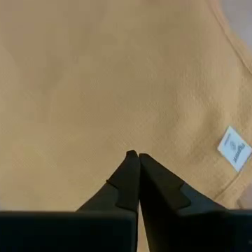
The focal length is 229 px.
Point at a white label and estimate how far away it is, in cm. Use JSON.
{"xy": [234, 148], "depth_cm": 19.7}
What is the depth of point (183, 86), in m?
0.189
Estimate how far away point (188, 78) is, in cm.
18.9
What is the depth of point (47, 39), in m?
0.179
